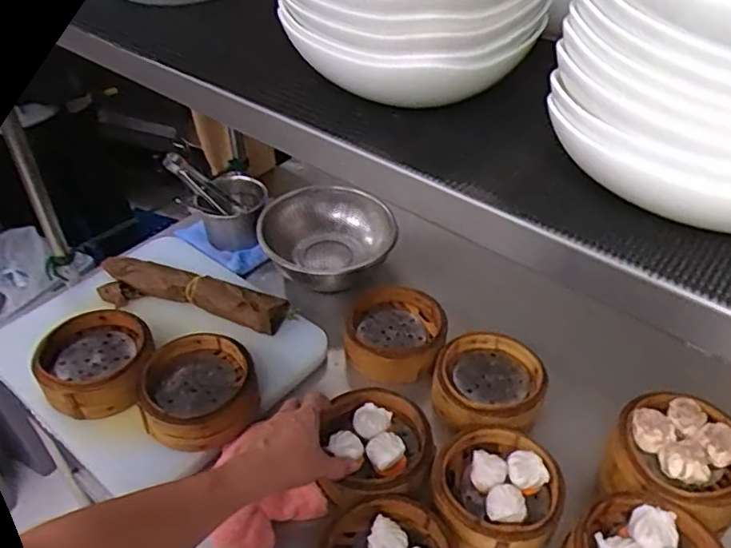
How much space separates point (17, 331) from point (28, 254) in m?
0.715

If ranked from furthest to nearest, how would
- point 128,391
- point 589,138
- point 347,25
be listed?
1. point 128,391
2. point 347,25
3. point 589,138

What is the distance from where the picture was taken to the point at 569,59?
30.8 centimetres

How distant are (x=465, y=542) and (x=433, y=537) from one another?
0.037 metres

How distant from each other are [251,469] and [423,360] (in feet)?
1.043

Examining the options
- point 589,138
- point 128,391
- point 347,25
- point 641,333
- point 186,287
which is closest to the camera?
point 589,138

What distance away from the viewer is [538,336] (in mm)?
1084

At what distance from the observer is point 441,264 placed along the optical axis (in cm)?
104.6

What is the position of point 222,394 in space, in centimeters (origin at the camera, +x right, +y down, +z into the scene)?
(-18.1, 15.3, 79.7)

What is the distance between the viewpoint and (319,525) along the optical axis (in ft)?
2.407

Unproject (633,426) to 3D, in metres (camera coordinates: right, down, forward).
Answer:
(0.303, 0.173, 0.709)

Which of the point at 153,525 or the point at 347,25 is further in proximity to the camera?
the point at 153,525

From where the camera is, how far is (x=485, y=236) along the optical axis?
101.0 centimetres

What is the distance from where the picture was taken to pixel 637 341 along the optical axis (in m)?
1.044

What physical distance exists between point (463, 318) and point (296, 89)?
2.355 ft

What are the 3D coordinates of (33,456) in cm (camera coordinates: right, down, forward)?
(-86.9, 47.8, 164.2)

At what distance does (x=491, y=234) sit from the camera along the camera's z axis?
3.309ft

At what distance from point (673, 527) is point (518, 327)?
0.489 metres

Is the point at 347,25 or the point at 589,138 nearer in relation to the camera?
the point at 589,138

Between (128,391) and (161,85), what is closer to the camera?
(161,85)

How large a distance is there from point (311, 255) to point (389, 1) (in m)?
0.750

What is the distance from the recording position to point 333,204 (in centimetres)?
108.2

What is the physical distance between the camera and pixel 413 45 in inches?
13.95
